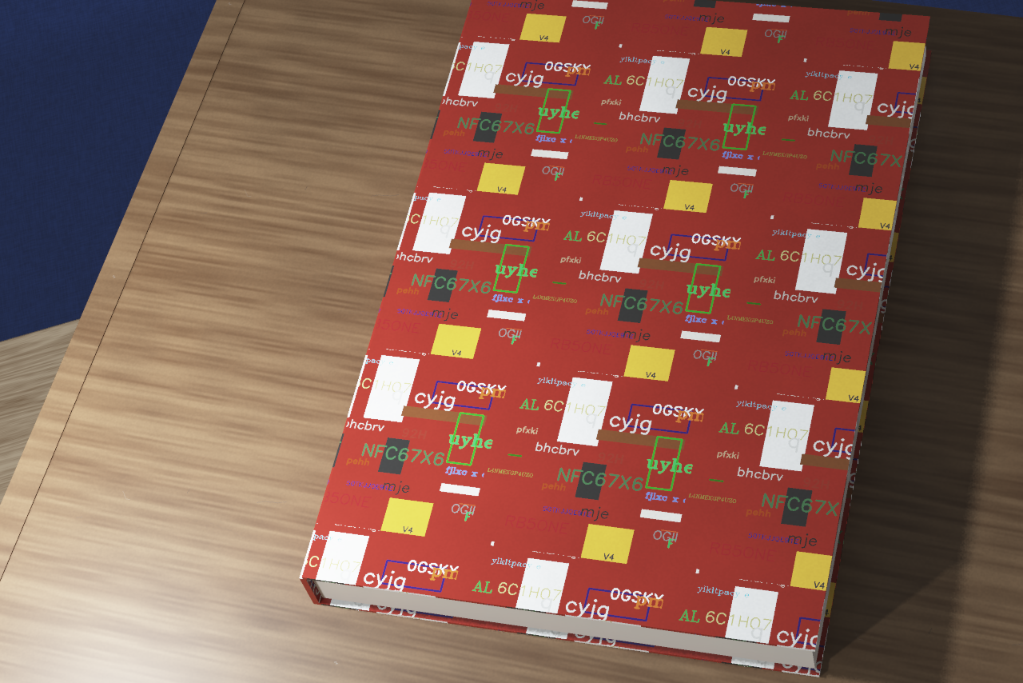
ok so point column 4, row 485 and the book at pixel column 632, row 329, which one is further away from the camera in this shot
Point column 4, row 485
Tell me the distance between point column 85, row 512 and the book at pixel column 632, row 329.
178 mm
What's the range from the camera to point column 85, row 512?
747 mm
